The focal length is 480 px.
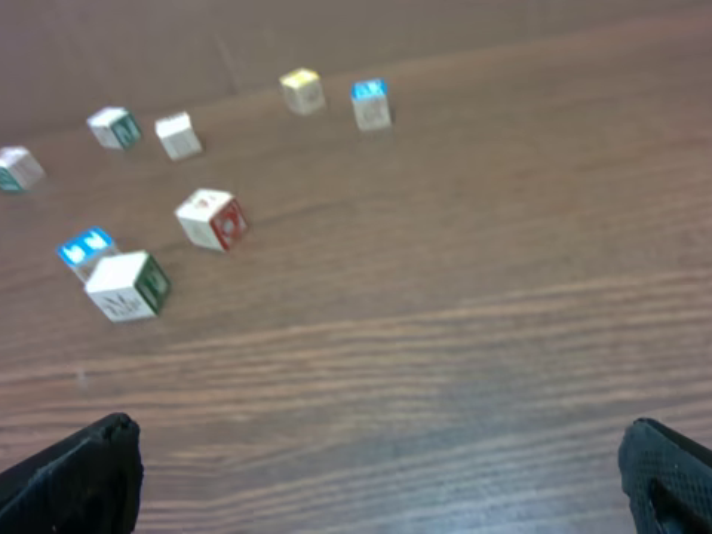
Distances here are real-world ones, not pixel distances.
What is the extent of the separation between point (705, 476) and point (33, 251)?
0.463m

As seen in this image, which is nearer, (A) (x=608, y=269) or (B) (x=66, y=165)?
(A) (x=608, y=269)

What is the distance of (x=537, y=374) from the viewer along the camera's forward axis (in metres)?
0.221

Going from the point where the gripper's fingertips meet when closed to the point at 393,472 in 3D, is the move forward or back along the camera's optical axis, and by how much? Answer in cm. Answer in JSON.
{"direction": "forward", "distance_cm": 11.0}

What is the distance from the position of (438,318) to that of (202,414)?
0.431ft

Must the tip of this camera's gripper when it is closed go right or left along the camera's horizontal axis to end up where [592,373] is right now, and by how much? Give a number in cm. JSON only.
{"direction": "right", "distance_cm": 10.3}

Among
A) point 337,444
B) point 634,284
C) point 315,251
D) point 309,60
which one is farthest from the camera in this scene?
point 309,60

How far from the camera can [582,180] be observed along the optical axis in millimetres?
316

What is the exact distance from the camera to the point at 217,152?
465 millimetres

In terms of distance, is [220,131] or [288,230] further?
[220,131]

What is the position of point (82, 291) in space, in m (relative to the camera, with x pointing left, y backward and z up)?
(0.191, -0.351, -0.017)

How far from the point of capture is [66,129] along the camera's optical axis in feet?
1.980

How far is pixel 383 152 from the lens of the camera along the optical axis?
0.399 metres

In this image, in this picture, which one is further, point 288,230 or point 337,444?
point 288,230

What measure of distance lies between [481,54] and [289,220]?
303 millimetres

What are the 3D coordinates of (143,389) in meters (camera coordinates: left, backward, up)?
(0.116, -0.272, -0.067)

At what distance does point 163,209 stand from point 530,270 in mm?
297

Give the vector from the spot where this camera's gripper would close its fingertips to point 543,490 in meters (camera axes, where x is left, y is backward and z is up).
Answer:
(-0.067, -0.090, -0.054)

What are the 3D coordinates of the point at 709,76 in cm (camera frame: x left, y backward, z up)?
(-29.5, -37.6, 15.9)

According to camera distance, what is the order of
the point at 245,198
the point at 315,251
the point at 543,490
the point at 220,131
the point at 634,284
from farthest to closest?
the point at 220,131 > the point at 245,198 > the point at 315,251 > the point at 634,284 > the point at 543,490

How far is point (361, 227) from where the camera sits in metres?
0.332

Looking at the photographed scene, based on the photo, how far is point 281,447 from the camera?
22.6 cm

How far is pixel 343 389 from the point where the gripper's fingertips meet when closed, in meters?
0.149

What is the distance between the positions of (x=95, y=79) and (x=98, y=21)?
2.67 inches

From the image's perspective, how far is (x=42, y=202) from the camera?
46.7 cm

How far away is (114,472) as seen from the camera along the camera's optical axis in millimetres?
88

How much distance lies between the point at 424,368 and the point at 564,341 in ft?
0.230
